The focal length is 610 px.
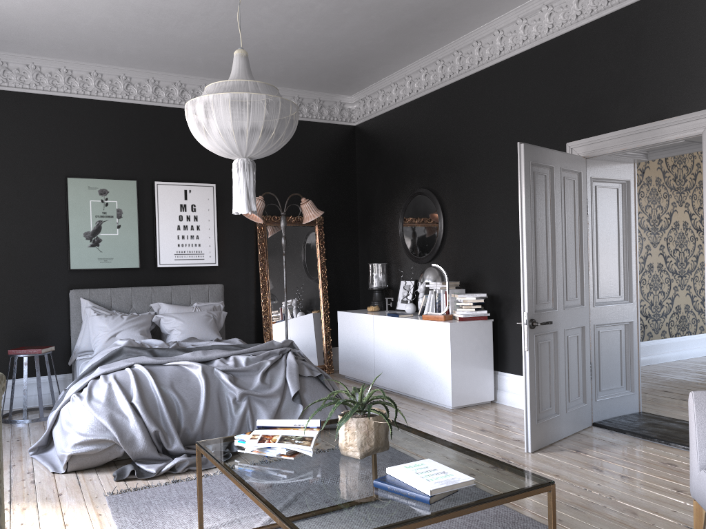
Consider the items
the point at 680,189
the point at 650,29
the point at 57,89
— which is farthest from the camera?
the point at 680,189

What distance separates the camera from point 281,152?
328 inches

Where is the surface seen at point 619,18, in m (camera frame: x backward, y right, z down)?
(-5.03, 2.19, -2.12)

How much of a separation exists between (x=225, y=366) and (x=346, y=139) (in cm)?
457

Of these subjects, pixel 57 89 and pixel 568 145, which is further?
pixel 57 89

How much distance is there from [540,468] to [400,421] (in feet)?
5.50

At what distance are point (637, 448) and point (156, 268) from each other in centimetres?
555

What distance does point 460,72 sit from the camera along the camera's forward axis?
6.75 meters

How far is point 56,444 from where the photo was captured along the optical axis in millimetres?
4738

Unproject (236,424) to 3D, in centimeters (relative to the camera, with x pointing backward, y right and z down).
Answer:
(-502, -96, 122)

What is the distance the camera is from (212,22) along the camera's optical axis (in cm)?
600

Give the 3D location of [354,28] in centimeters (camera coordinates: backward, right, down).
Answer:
(-626, 1, -254)

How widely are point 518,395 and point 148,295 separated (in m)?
4.39

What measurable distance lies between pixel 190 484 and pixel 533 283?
2.90 metres

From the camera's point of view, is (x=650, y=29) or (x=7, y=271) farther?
(x=7, y=271)

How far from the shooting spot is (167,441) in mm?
4658

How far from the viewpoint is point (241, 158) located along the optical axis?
13.8 ft

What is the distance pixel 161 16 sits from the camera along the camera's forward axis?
5.82m

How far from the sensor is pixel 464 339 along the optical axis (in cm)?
615

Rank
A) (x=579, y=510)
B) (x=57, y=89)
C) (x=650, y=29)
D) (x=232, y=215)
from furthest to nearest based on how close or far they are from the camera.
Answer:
(x=232, y=215)
(x=57, y=89)
(x=650, y=29)
(x=579, y=510)

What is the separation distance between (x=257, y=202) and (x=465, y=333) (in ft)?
9.76

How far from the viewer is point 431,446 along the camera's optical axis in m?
3.01

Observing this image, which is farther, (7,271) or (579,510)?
(7,271)
